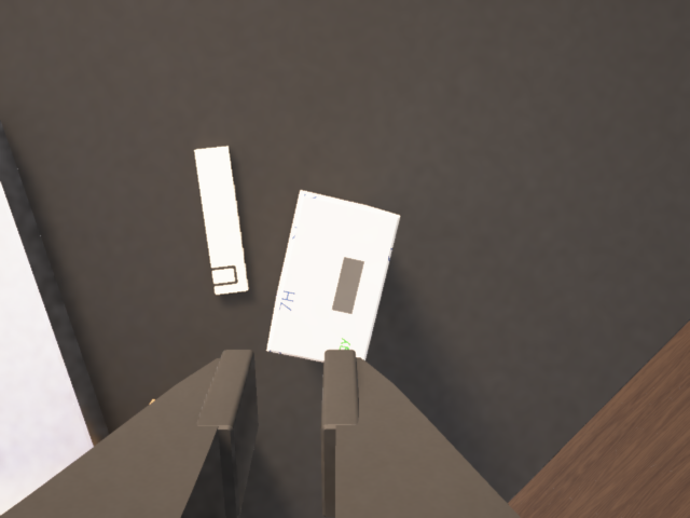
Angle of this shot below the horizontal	81 deg
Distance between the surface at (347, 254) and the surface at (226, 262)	97 mm
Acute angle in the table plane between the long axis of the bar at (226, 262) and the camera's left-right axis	84 deg
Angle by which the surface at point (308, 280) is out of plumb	90 deg
